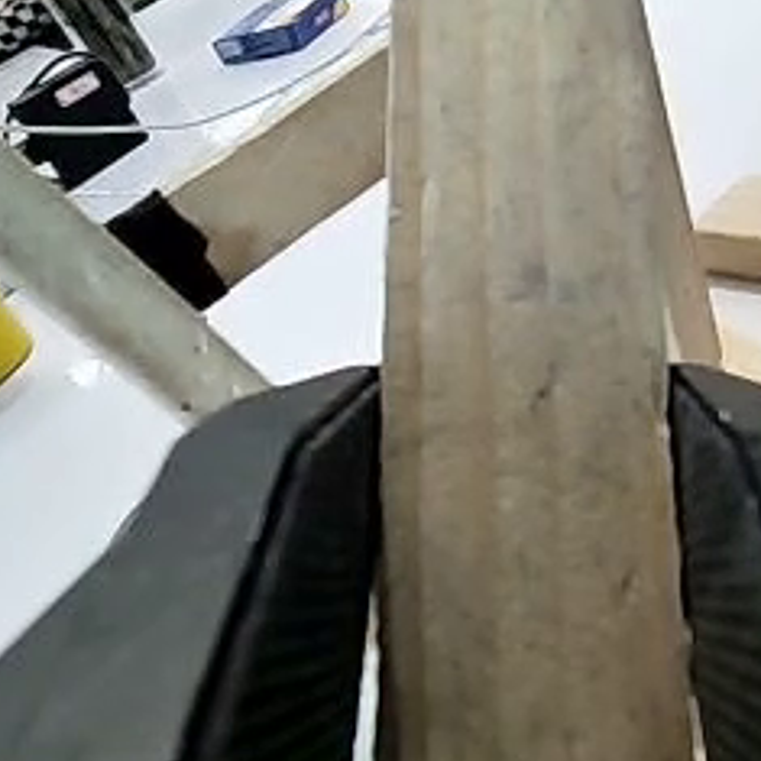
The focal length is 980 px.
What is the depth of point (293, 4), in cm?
85.0
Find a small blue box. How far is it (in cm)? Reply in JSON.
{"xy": [286, 27], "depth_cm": 81.8}
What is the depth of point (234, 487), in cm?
7.3
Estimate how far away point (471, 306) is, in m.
0.10
